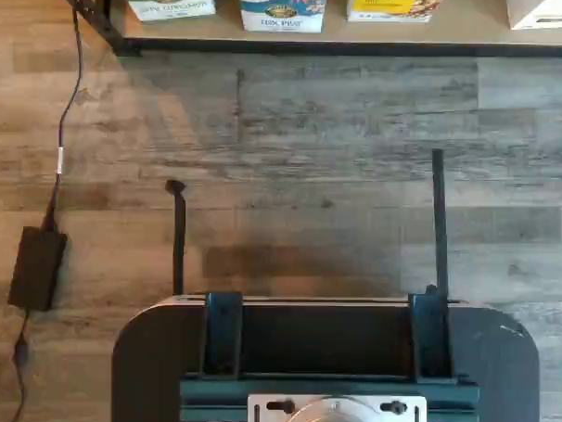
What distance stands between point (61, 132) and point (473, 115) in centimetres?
72.7

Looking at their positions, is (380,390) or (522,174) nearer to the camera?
(380,390)

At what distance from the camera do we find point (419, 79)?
38.92 inches

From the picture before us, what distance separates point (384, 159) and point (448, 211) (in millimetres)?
143

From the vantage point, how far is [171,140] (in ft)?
3.274

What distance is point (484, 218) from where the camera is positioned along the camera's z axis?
975mm

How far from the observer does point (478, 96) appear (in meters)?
0.984

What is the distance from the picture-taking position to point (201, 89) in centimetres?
99.9

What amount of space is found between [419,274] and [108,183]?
57.4 centimetres

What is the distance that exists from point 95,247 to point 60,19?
0.409 metres

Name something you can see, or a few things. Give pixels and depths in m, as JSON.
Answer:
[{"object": "black power adapter", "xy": [38, 268], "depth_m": 0.985}]

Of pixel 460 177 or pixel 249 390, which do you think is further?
pixel 460 177

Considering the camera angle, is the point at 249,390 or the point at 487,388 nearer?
the point at 249,390

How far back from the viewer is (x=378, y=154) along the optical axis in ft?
3.232

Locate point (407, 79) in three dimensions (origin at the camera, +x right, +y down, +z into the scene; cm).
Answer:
(22.3, -23.1, 98.9)

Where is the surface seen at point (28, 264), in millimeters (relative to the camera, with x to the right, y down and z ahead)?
(-442, 94, 987)

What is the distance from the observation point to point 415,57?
989mm

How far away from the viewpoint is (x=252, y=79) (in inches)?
39.25
